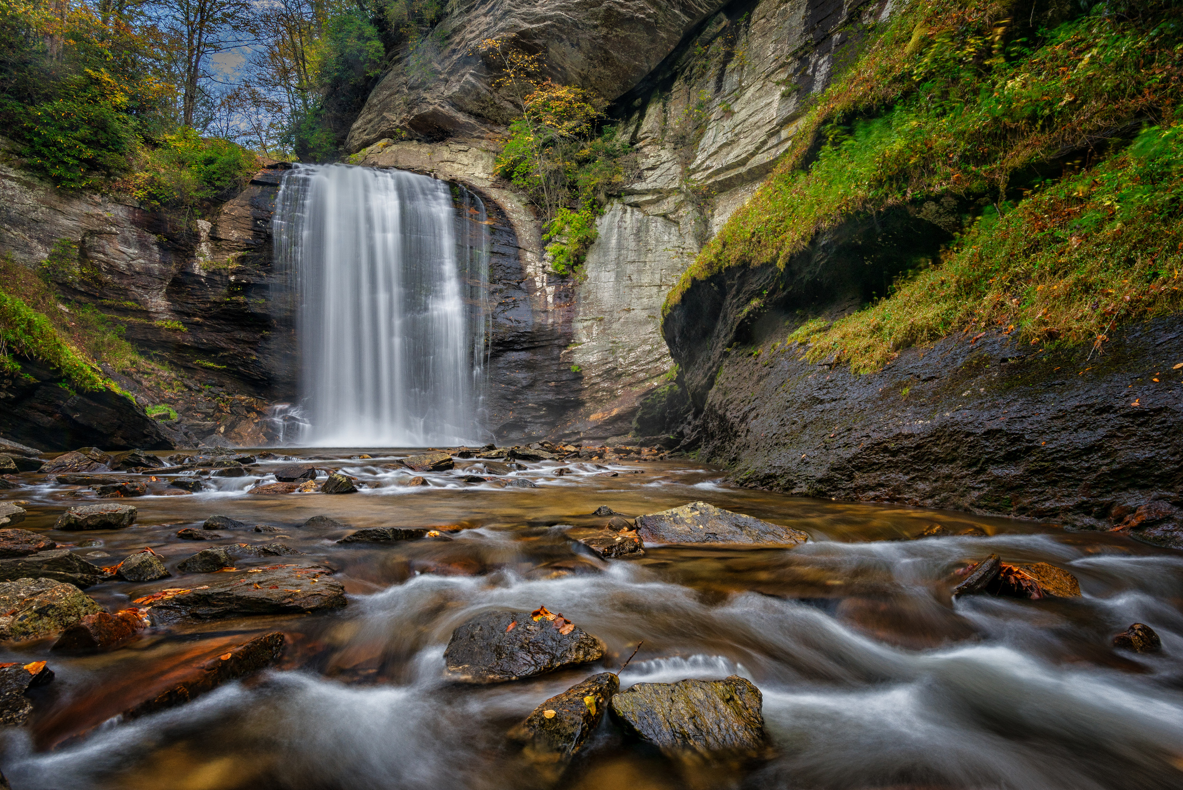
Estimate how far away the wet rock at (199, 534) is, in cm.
391.4
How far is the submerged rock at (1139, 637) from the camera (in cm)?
232.8
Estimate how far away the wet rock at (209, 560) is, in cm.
309.2
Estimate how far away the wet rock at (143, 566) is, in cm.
287.3
